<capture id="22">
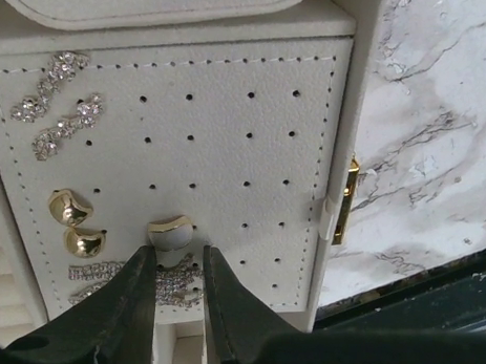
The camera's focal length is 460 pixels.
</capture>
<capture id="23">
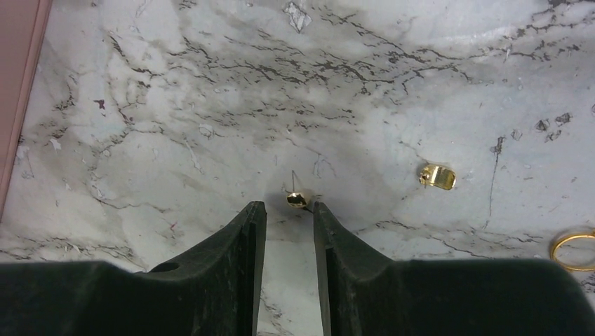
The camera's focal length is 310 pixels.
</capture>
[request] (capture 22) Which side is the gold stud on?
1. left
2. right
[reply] 1.
